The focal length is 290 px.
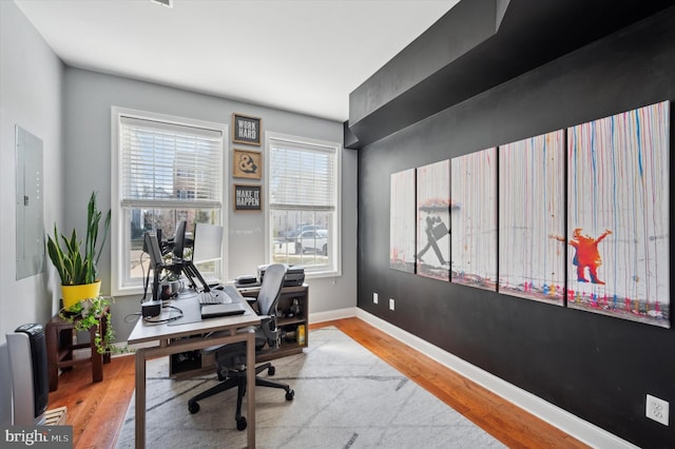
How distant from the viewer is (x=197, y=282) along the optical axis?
3.05 metres

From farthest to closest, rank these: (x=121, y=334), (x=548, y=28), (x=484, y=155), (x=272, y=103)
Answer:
(x=272, y=103) → (x=121, y=334) → (x=484, y=155) → (x=548, y=28)

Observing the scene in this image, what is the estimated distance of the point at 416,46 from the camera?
2287mm

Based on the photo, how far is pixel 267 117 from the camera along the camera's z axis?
3539 millimetres

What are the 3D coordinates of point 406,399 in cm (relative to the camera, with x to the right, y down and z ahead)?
(52, 133, 218)

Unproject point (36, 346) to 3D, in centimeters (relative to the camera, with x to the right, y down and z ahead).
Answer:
(-168, 68, 161)

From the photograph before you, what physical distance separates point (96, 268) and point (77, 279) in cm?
35

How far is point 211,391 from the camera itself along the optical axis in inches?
81.1

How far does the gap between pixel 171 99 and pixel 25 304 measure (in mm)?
2176

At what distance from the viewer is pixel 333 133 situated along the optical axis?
3.99 m

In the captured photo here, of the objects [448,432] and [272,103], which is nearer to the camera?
[448,432]

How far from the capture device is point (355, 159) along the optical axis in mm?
4156

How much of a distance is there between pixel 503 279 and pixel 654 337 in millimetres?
804

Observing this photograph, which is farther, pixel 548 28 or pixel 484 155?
pixel 484 155

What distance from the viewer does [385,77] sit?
2.67 m

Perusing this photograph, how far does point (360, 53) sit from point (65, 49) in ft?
8.12

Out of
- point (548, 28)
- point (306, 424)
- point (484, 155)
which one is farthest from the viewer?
point (484, 155)

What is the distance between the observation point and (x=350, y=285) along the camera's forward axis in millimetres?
4129

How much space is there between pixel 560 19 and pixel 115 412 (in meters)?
3.66

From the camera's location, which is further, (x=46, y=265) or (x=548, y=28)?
(x=46, y=265)

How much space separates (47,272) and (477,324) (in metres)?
3.57

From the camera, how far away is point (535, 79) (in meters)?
1.99

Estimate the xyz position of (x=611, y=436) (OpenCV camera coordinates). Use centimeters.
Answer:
(153, 119, 162)
